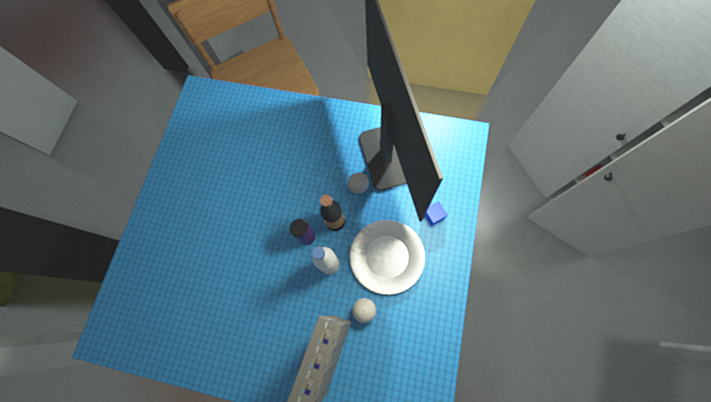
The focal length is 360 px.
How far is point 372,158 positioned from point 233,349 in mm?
717

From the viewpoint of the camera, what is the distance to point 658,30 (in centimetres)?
106.4

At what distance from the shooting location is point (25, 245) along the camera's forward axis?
1.375m

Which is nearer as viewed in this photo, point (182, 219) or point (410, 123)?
point (410, 123)

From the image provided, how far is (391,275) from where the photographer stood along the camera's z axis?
1.077m

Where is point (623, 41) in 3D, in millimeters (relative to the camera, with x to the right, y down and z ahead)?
(875, -522, 1177)

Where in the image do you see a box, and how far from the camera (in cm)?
(320, 359), 74.6 cm

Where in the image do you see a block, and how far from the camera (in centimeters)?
(435, 213), 107.8 centimeters

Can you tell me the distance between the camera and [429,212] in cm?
108.1

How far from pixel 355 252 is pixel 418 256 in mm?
189

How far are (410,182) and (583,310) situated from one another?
1442 mm

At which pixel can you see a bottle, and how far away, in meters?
(325, 260), 0.926 meters

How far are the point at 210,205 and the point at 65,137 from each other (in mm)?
1797

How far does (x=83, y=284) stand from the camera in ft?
6.541

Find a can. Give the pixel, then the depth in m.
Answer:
(302, 231), 0.999 m

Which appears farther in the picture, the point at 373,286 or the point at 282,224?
the point at 282,224

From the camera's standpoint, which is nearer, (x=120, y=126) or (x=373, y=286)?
(x=373, y=286)

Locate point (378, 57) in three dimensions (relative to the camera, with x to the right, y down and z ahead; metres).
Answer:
(0.060, -0.374, 0.937)

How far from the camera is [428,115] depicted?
1233mm

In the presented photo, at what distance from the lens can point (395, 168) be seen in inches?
46.13

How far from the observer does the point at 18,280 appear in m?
2.020
